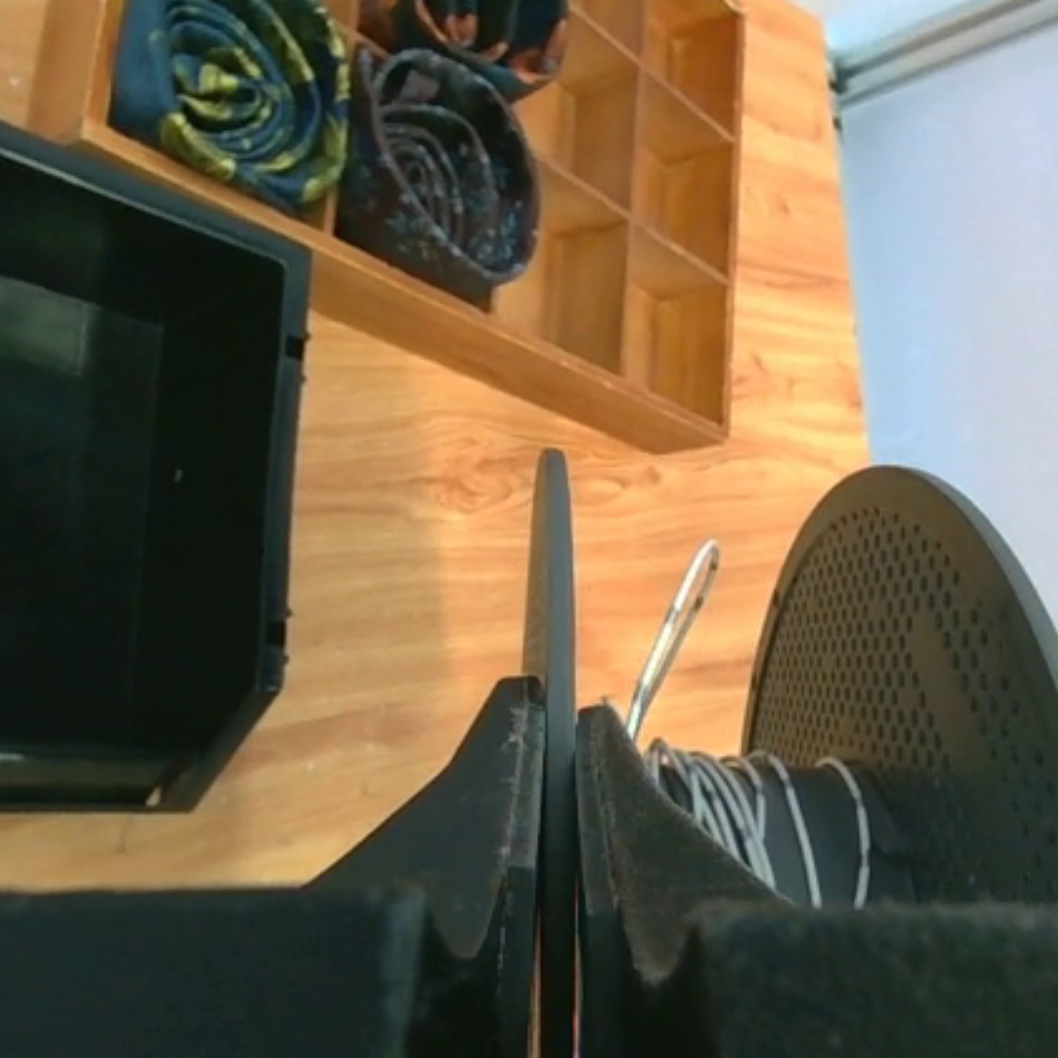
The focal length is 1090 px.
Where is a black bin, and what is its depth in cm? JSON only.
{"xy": [26, 604], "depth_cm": 34.6}
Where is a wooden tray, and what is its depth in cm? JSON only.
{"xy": [611, 353], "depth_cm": 51.8}
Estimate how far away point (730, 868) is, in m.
0.088
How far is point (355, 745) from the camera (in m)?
0.438
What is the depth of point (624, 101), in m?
0.542
